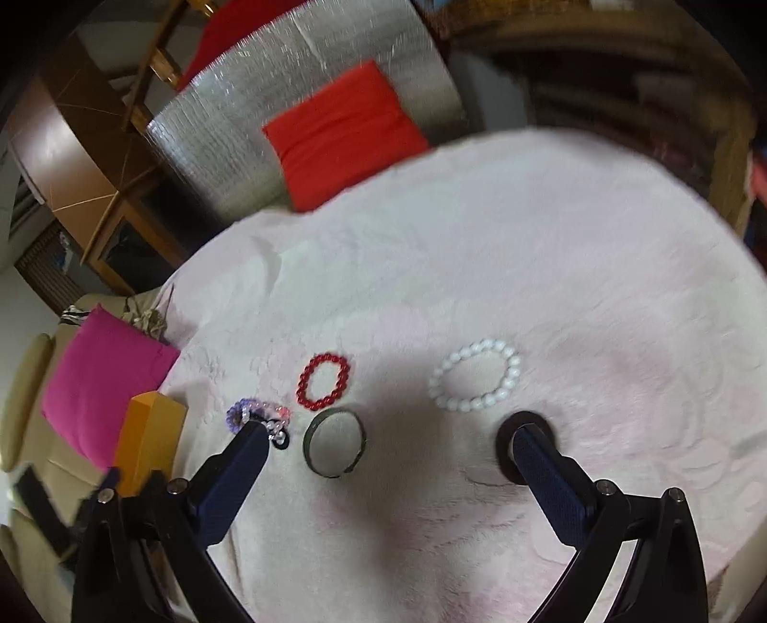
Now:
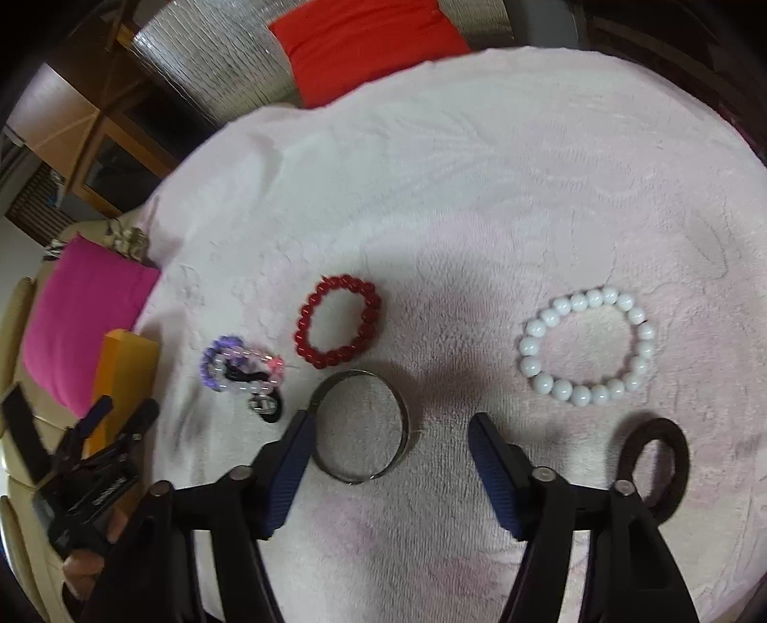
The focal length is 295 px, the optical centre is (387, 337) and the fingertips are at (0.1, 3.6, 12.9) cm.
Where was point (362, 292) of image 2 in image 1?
[339, 362]
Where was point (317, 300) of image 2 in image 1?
[311, 370]
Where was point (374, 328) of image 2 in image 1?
[346, 383]
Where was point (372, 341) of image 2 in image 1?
[345, 391]
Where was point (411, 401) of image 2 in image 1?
[368, 424]
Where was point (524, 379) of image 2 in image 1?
[430, 401]
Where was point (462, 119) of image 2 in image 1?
[408, 229]
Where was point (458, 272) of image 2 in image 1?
[395, 344]
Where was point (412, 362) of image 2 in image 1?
[368, 401]
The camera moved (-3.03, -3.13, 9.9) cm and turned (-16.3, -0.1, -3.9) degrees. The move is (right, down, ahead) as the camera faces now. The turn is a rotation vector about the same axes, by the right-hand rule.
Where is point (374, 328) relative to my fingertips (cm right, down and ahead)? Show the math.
Same point in image 1: (346, 383)
Lens distortion: small
Corrected for the turn = (346, 383) rotated by (16.3, 0.1, 3.9) degrees = (346, 296)
Shift in y = 296 - 328 = -32 px
Pixels from centre = 296 - 337 = -41 px
Depth = (focal length * move down - pixels from centre * move ahead) / shift = (295 * (-3.13) - (-41) * 9.9) / (-32) = (-923.35 - (-405.9)) / (-32) = -517.45 / (-32) = 16.2 cm
Right of the camera = (x - centre x) * depth / focal length = (374 - 387) * 16.2 / 295 = -0.7 cm
Down from the camera = (y - centre y) * depth / focal length = (328 - 337) * 16.2 / 295 = -0.5 cm
From the fingertips = (right, down, depth) - fingertips = (-0.7, -0.5, 16.2) - (0.1, 3.6, 12.9) = (-0.8, -4.1, 3.3) cm
Between the fingers? no
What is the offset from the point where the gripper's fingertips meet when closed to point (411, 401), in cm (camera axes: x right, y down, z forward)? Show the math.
Same point in image 1: (368, 424)
Lens distortion: small
Corrected for the turn = (368, 424) rotated by (16.3, 0.1, 3.9) degrees = (366, 336)
Shift in y = 336 - 401 = -65 px
Pixels from centre = 336 - 337 = -1 px
Depth = (focal length * move down - pixels from centre * move ahead) / shift = (295 * (-3.13) - (-1) * 9.9) / (-65) = (-923.35 - (-9.9)) / (-65) = -913.45 / (-65) = 14.1 cm
Right of the camera = (x - centre x) * depth / focal length = (411 - 387) * 14.1 / 295 = 1.1 cm
Down from the camera = (y - centre y) * depth / focal length = (401 - 337) * 14.1 / 295 = 3.1 cm
From the fingertips = (right, down, depth) - fingertips = (1.1, 3.1, 14.1) - (0.1, 3.6, 12.9) = (1.0, -0.5, 1.2) cm
Between the fingers? maybe
